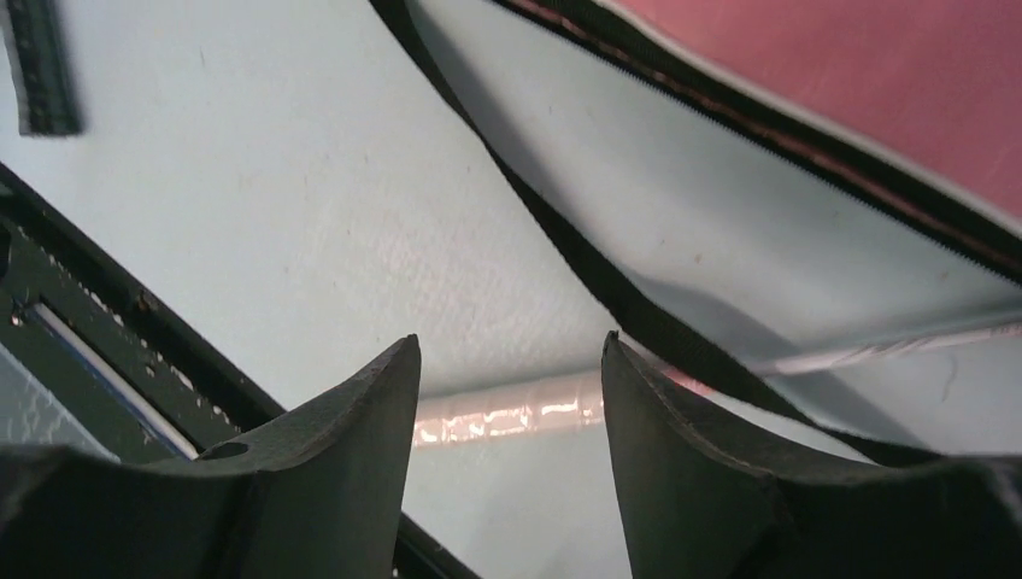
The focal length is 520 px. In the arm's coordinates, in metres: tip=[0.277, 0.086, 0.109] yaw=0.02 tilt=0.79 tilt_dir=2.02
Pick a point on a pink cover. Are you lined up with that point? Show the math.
Pink cover: at (949, 41)
Spot straight below the gripper: (595, 288)
Error right in the picture ≈ 0.118 m
Error up in the picture ≈ 0.093 m
Picture right, in the arm's axes = (cos(yaw), sin(yaw)) = (cos(0.02), sin(0.02)) = (1.000, 0.020)
Picture up, in the arm's axes = (-sin(yaw), cos(yaw)) = (-0.020, 1.000)
Move = error right * picture right + error up * picture up = 0.118 * (1.000, 0.020) + 0.093 * (-0.020, 1.000) = (0.116, 0.095) m
Goal = tip + move = (0.277, 0.086) + (0.116, 0.095) = (0.393, 0.181) m
Length of the move = sqrt(0.116^2 + 0.095^2) = 0.150 m
Lined up (within 0.02 m)? 0.150 >= 0.02, so no
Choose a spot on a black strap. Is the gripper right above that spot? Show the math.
Black strap: at (655, 328)
Spot straight below the gripper: (595, 288)
Error right in the picture ≈ 0.028 m
Error up in the picture ≈ -0.016 m
Picture right, in the arm's axes = (cos(yaw), sin(yaw)) = (cos(0.02), sin(0.02)) = (1.000, 0.020)
Picture up, in the arm's axes = (-sin(yaw), cos(yaw)) = (-0.020, 1.000)
Move = error right * picture right + error up * picture up = 0.028 * (1.000, 0.020) + (-0.016) * (-0.020, 1.000) = (0.028, -0.015) m
Goal = tip + move = (0.277, 0.086) + (0.028, -0.015) = (0.305, 0.071) m
Length of the move = sqrt(0.028^2 + (-0.015)^2) = 0.032 m
Lined up (within 0.02 m)? 0.032 >= 0.02, so no
